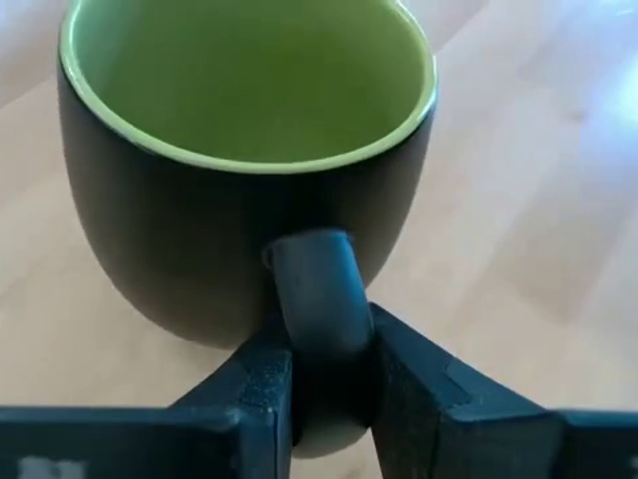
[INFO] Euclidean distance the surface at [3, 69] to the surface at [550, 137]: 31.2 centimetres.
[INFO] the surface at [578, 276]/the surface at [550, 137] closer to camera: The surface at [578, 276].
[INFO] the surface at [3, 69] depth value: 21.9 centimetres.
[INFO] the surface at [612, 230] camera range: 24.2 centimetres.
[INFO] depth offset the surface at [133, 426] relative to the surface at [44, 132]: -17.4 centimetres.
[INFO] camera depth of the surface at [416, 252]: 21.6 centimetres.
